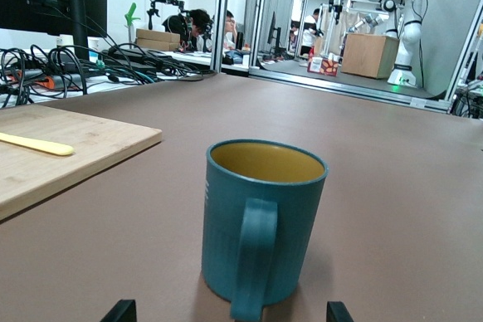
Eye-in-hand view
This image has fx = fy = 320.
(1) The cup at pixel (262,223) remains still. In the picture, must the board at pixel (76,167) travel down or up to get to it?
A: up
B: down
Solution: B
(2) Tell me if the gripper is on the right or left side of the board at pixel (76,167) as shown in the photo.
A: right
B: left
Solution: A
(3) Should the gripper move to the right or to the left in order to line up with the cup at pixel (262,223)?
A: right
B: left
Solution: A
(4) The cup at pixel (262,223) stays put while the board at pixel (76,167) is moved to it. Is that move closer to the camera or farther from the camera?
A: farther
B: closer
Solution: B
